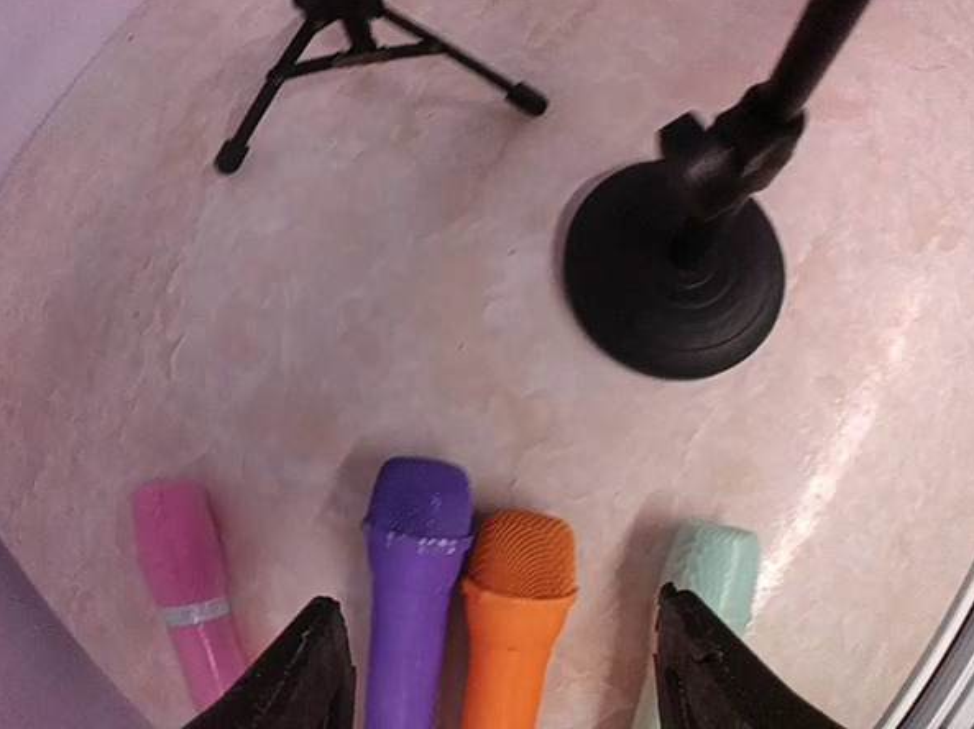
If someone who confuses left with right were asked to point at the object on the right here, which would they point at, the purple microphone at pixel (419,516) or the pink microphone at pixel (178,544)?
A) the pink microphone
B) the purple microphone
A
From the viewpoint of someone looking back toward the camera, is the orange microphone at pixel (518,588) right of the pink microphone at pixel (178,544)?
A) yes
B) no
B
